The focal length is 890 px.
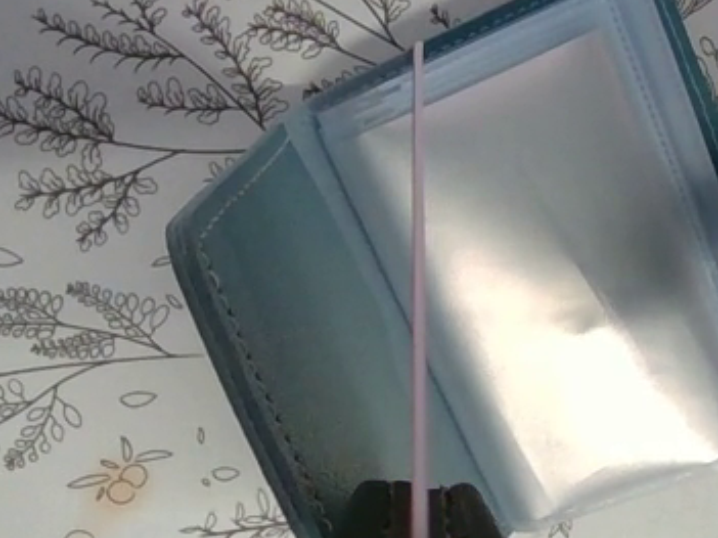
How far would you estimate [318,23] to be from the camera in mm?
171

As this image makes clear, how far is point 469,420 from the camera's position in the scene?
7.18 inches

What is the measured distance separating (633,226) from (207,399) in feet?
0.303

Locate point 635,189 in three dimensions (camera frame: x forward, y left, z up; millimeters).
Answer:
(177, -56, 16)

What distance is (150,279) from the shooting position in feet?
0.565

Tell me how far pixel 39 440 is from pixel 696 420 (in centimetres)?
13.4

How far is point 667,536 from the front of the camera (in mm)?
213

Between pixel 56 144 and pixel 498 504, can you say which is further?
pixel 498 504

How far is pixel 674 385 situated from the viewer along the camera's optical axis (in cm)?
18.6

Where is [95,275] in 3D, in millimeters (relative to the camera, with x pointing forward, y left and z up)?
(170, 49, -1)

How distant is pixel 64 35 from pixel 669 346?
0.135m

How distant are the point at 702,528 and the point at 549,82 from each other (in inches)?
4.66

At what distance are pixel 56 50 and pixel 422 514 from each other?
0.373 feet

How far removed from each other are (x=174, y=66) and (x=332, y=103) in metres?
0.030

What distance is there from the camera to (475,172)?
0.170 metres

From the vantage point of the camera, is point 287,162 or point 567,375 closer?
point 287,162

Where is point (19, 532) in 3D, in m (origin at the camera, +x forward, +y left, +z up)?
(0.176, 0.065, -0.050)

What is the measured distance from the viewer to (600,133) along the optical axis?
0.568ft

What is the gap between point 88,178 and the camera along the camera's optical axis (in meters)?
0.166

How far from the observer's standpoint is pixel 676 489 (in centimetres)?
21.1
